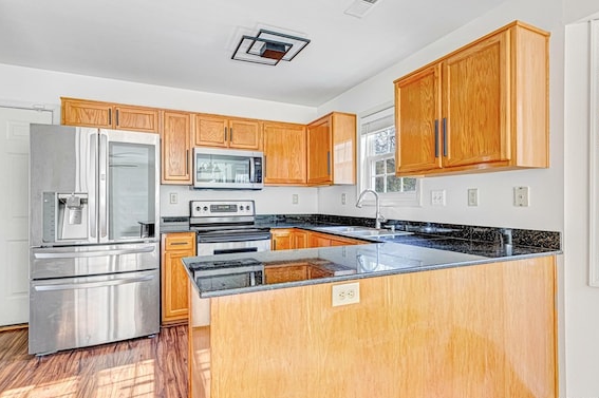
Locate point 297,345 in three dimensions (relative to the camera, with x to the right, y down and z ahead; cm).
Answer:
(-1, 51, 117)

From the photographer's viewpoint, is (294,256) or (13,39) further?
(13,39)

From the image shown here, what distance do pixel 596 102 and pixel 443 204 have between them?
1087 mm

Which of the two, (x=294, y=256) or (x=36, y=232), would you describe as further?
(x=36, y=232)

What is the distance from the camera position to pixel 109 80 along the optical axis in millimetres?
3373

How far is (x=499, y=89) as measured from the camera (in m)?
1.75

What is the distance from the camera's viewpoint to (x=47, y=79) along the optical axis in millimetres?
3127

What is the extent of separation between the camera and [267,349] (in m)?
1.12

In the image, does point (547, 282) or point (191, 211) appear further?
point (191, 211)

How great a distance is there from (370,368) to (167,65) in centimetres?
299

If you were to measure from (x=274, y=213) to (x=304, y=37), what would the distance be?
230cm

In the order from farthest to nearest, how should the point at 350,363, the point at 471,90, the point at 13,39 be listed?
the point at 13,39, the point at 471,90, the point at 350,363

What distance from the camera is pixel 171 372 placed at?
233 centimetres

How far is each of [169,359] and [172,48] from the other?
2464 mm

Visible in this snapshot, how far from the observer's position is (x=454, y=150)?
201cm

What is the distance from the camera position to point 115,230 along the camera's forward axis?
110 inches

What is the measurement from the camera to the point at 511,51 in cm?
171

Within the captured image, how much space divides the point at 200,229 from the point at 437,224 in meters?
2.22

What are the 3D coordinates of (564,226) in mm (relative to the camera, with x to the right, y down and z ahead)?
(1400, 144, 1800)

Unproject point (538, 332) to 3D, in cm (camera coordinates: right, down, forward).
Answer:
(122, 68, 175)

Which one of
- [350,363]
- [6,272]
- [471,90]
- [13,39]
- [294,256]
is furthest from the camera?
[6,272]

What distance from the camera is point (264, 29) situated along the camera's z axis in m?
2.40

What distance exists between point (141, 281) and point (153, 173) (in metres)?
0.96
